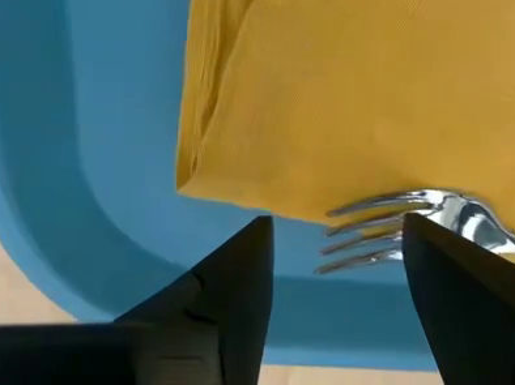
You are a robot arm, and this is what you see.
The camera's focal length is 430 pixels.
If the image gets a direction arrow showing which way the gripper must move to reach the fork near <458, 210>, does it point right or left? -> Right.
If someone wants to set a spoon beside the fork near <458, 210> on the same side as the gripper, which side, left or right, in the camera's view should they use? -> Left.
